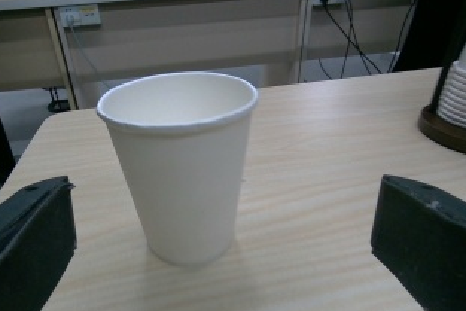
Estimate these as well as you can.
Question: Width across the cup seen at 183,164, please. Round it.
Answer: My estimate is 6 cm.

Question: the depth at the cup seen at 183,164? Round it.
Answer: The camera is 14 cm from the cup seen at 183,164.

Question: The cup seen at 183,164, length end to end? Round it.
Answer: Roughly 10 cm.

